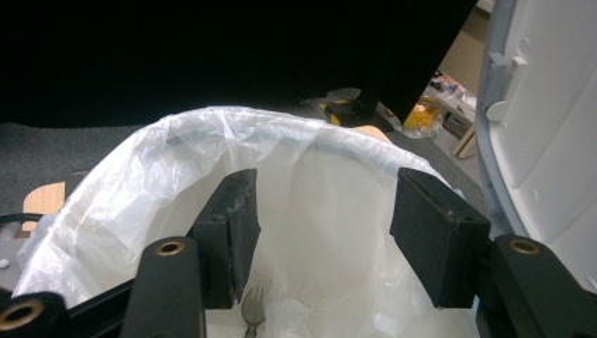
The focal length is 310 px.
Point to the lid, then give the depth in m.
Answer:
(548, 106), 0.138 m

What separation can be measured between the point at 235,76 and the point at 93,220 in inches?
47.80

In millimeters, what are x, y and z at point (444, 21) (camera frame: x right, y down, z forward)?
(568, -571, 1181)

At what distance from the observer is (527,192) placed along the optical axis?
5.95 inches

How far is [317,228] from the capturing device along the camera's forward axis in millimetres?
255

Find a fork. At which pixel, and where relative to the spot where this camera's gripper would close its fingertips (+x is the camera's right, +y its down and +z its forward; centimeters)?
(252, 310), offset (-5.4, 13.5, 19.1)

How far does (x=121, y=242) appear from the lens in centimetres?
14.7

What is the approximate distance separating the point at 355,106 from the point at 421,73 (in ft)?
1.208

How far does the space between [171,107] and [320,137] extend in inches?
47.32

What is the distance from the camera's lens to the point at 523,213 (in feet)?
0.492

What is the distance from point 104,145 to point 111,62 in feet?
1.068

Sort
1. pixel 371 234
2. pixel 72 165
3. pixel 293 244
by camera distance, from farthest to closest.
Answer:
pixel 72 165 → pixel 293 244 → pixel 371 234

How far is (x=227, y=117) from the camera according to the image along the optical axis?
197mm

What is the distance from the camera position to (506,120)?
6.66 inches

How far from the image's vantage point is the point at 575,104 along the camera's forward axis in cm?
12.4

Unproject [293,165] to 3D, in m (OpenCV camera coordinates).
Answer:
(-0.003, -0.002, 0.218)

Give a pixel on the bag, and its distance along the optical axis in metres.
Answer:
(141, 183), 0.163 metres

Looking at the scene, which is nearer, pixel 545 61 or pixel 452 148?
pixel 545 61

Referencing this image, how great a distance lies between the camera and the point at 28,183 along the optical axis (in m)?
1.020

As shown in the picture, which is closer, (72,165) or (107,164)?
(107,164)
